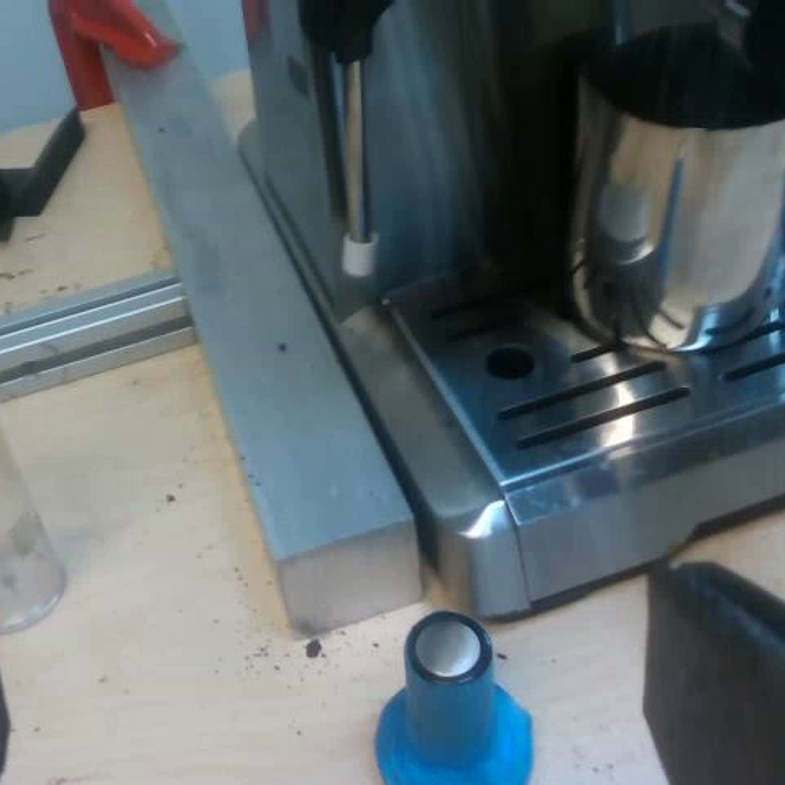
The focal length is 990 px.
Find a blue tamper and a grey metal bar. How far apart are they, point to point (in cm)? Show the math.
Blue tamper: pixel (455, 715), depth ≈ 28.9 cm
Grey metal bar: pixel (257, 360), depth ≈ 41.3 cm
Offset across the image ≈ 12.6 cm
Depth offset = 41.3 - 28.9 = 12.4 cm
Straight-line distance = √(offset across the image² + depth offset²) = √(12.6² + 12.4²) = 17.7 cm
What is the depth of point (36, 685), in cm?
37.7
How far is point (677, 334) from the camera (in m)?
0.367
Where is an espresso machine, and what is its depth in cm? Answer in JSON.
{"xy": [406, 133], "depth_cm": 36.9}
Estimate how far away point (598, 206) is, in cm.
35.0
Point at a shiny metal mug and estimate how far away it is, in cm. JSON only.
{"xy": [685, 189], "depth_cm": 32.6}
